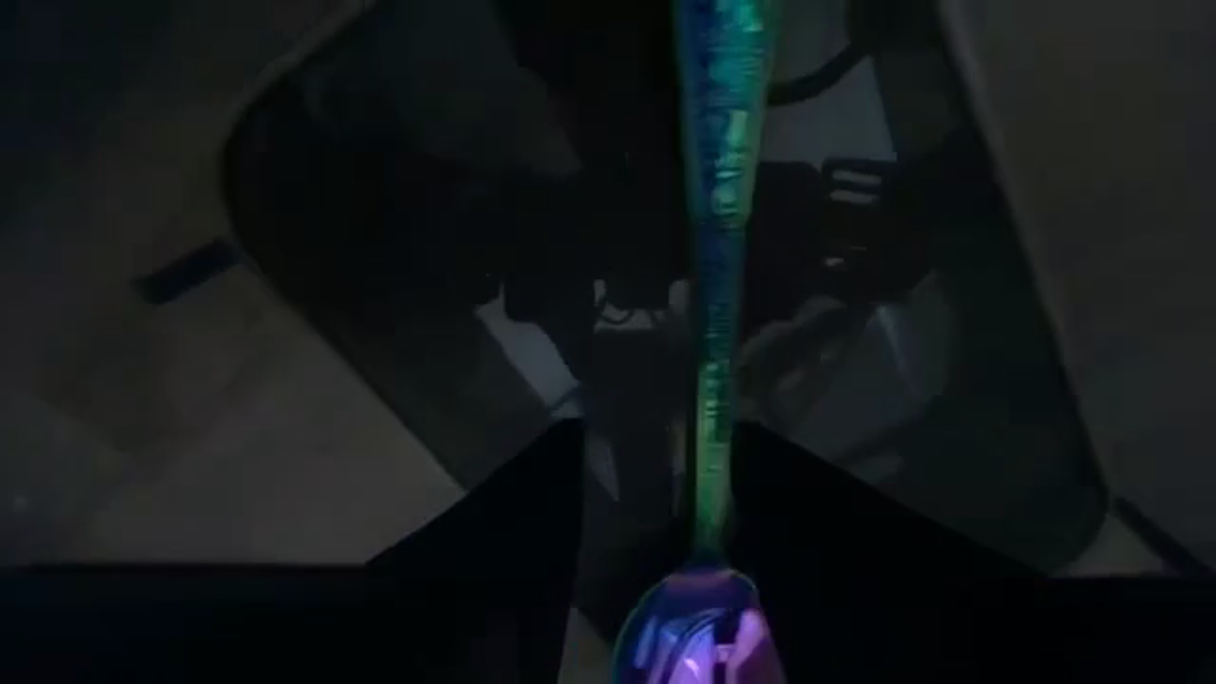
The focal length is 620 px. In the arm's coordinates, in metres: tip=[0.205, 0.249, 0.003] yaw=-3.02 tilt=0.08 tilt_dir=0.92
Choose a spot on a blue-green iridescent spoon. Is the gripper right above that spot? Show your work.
Blue-green iridescent spoon: pixel (721, 285)
Where the gripper would land: (666, 404)
Gap right in the image ≈ 0.008 m
Gap up in the image ≈ 0.028 m
Image right, in the arm's axes = (cos(yaw), sin(yaw)) = (cos(-3.02), sin(-3.02)) = (-0.993, -0.121)
Image up, in the arm's axes = (-sin(yaw), cos(yaw)) = (0.121, -0.993)
Move = gap right · image right + gap up · image up = 0.008 · (-0.993, -0.121) + 0.028 · (0.121, -0.993) = (-0.005, -0.029) m
New position = tip + move = (0.205, 0.249) + (-0.005, -0.029) = (0.200, 0.220) m
Length of the move = √((-0.005)² + (-0.029)²) = 0.029 m
Lined up (within 0.02 m)? 0.029 ≥ 0.02, so no
